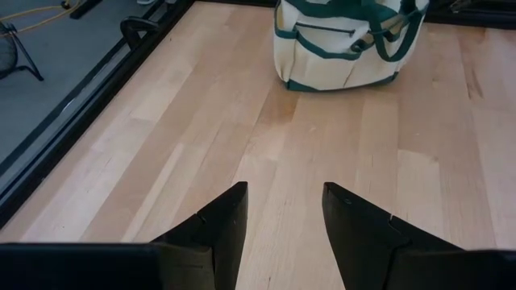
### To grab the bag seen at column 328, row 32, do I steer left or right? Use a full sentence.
To bring the tool in line with the bag seen at column 328, row 32, nudge it right.

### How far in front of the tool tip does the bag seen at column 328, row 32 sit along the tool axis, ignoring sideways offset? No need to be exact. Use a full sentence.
In the gripper's forward direction, the gap from the tips to the bag seen at column 328, row 32 measures 24 centimeters.

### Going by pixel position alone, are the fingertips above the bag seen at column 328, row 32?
No.

